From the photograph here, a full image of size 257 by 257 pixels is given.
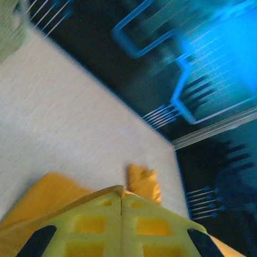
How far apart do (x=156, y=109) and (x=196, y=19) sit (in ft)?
1.239

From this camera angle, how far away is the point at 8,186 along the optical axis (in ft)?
1.054

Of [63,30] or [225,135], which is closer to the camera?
[63,30]

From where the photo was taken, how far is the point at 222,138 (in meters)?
0.975

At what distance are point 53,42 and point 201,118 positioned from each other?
0.691 m

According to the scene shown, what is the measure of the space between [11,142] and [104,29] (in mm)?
413

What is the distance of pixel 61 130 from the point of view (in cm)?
46.9

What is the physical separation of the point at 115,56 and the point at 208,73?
34.0 cm

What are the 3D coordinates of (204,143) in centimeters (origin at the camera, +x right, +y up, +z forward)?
(36.5, -7.1, 101.8)

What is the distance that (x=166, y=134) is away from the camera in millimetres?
1045

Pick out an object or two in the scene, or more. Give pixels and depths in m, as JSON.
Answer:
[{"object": "cloth", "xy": [48, 193], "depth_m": 0.354}]

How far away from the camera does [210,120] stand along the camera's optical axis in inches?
38.53

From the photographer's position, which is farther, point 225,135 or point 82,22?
point 225,135

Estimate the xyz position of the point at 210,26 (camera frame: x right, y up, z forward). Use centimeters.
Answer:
(23.9, 29.9, 61.7)

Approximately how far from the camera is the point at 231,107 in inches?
36.08

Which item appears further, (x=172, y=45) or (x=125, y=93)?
(x=125, y=93)

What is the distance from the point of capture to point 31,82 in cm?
45.3

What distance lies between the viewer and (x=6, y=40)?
34.8 cm
